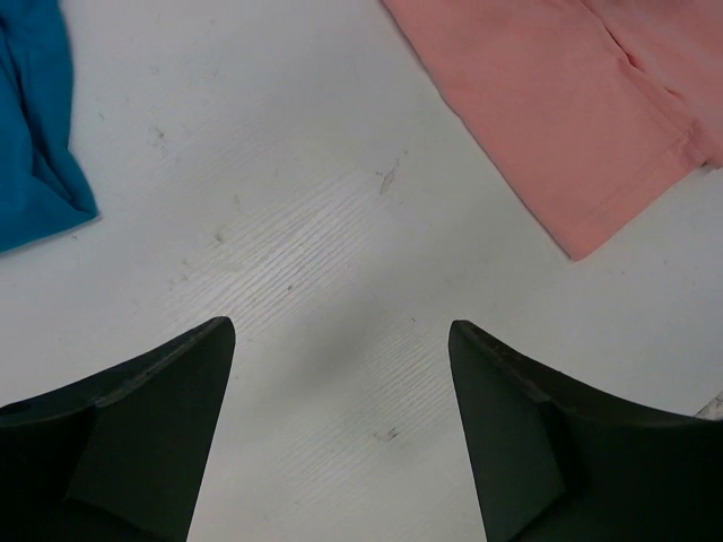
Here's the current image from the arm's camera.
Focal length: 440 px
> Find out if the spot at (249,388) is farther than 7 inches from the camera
Yep.
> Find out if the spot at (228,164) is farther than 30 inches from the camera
Nope.
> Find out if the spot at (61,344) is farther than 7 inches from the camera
Yep.
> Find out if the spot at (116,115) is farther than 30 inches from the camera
Nope.
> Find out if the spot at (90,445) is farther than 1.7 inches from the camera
Yep.
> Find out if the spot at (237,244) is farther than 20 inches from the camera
Nope.
